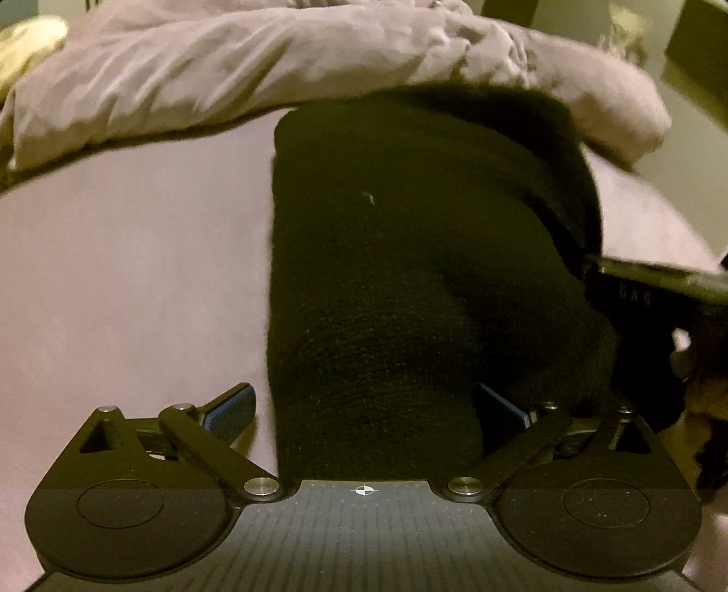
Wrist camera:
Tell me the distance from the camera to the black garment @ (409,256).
139 millimetres

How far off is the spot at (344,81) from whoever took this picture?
375 millimetres

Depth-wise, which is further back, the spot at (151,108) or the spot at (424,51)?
The spot at (424,51)

